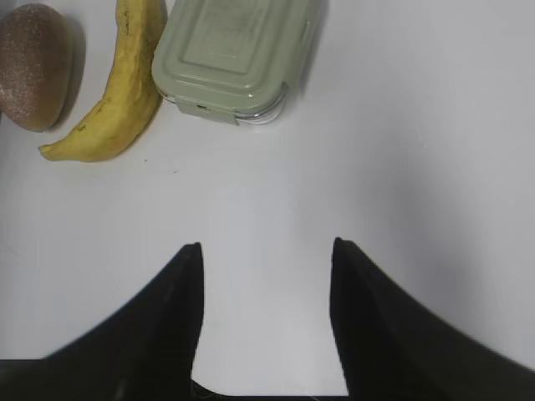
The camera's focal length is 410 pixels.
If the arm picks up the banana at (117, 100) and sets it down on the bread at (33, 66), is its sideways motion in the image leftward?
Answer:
Yes.
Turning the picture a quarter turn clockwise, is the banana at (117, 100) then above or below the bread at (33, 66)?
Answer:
Below.
